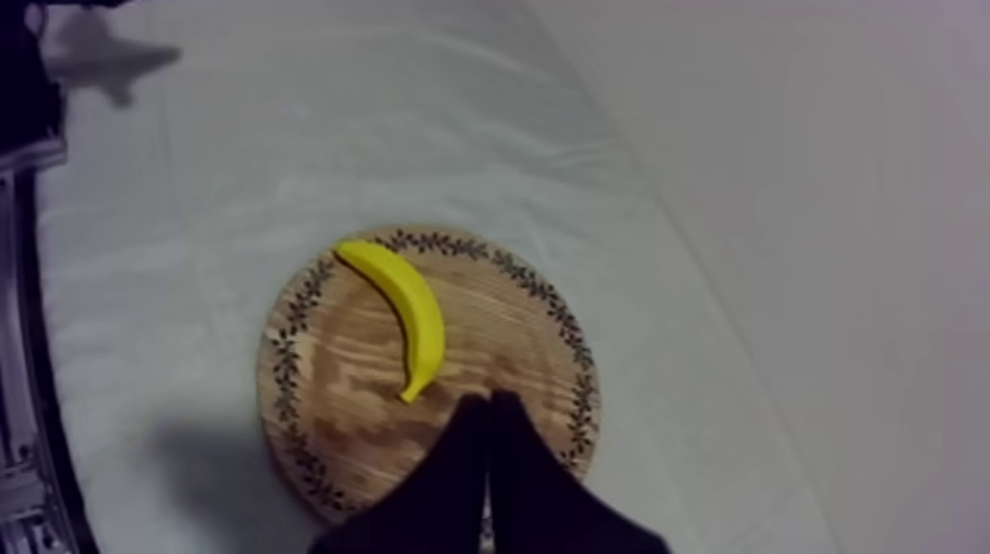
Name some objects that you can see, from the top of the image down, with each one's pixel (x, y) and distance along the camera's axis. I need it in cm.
yellow banana: [420, 317]; 47.0 cm
round wooden board: [330, 372]; 44.9 cm

